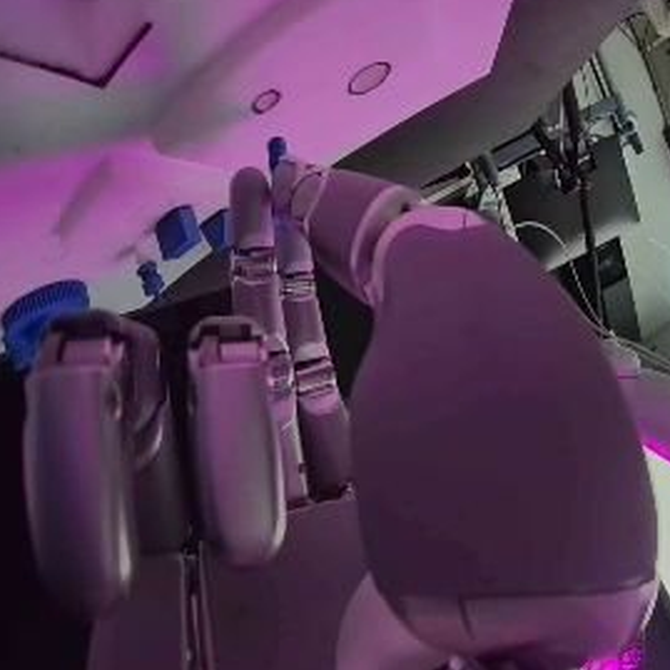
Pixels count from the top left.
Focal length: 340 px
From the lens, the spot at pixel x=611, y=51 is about 164.8 cm away.
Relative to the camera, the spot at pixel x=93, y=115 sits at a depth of 8.2 cm.
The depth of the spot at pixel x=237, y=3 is 7.5 cm.
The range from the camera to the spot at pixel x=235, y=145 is 13.8 cm.
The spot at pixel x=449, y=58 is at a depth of 15.5 cm.
